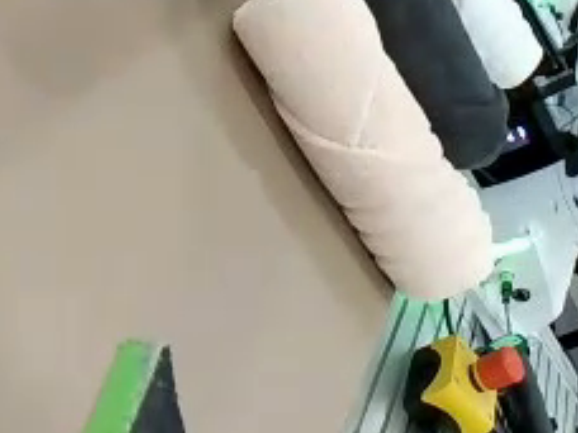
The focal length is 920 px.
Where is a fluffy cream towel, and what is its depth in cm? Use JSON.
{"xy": [346, 102], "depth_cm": 51.8}
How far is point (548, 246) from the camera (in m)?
1.055
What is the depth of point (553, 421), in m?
1.067
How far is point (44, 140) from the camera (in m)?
0.352
